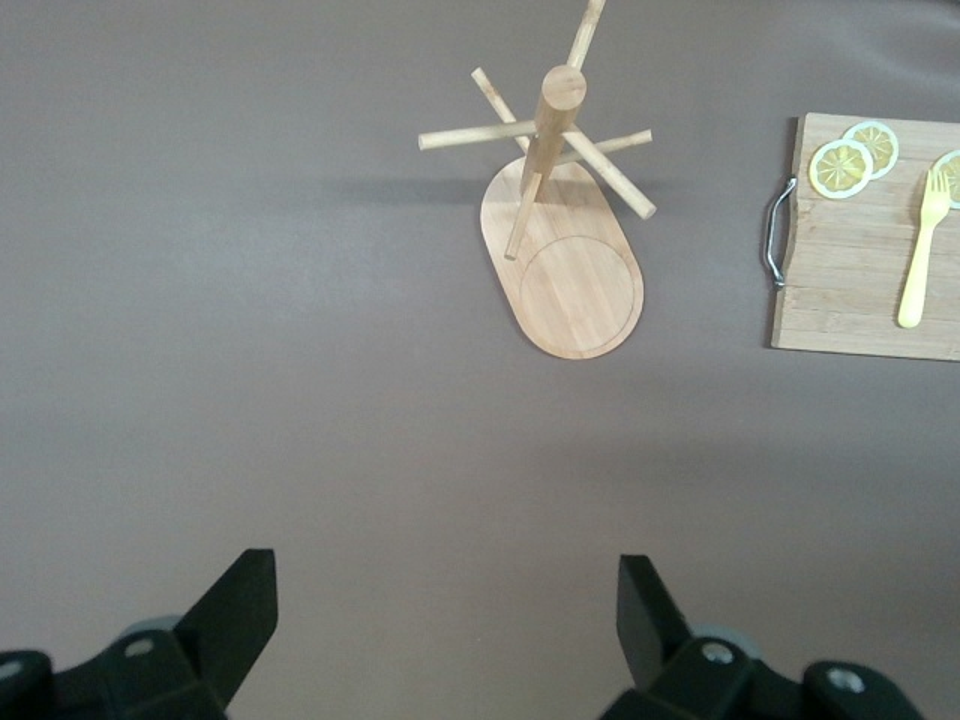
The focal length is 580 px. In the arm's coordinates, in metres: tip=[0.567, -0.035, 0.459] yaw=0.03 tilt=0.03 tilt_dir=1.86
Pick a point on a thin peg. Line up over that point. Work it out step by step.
Thin peg: pixel (624, 188)
Where the gripper would land: (478, 397)
Offset right in the image ≈ 0.094 m
Offset up in the image ≈ 0.154 m
Image right, in the arm's axes = (cos(yaw), sin(yaw)) = (cos(0.03), sin(0.03)) = (1.000, 0.030)
Image up, in the arm's axes = (-sin(yaw), cos(yaw)) = (-0.030, 1.000)
Move = offset right * image right + offset up * image up = 0.094 * (1.000, 0.030) + 0.154 * (-0.030, 1.000) = (0.089, 0.157) m
Target = tip + move = (0.567, -0.035) + (0.089, 0.157) = (0.656, 0.122) m
Length of the move = sqrt(0.089^2 + 0.157^2) = 0.180 m
Lined up to begin with (within 0.02 m)? 0.180 >= 0.02, so no
